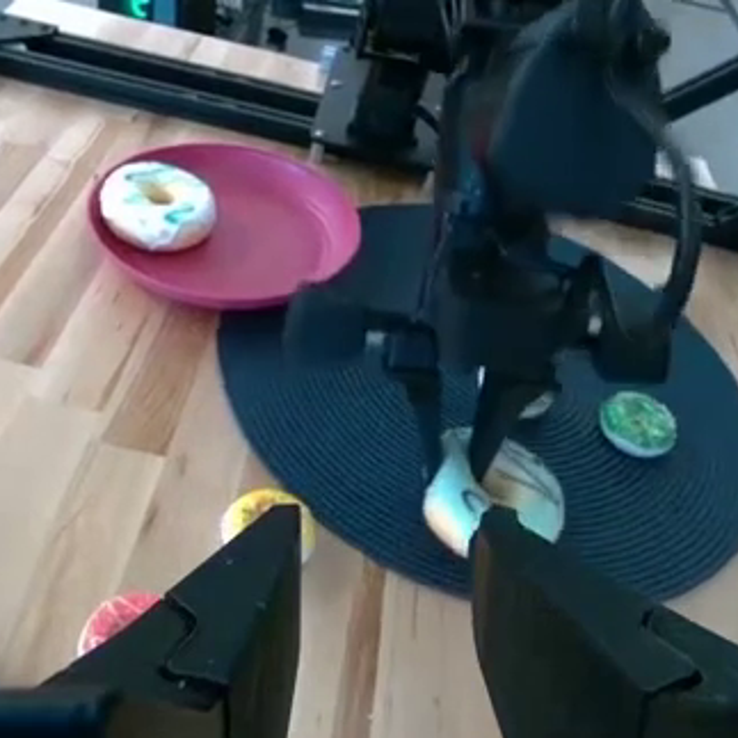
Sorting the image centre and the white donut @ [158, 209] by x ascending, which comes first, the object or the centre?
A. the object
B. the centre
A. the object
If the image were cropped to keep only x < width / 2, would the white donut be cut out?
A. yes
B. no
B. no
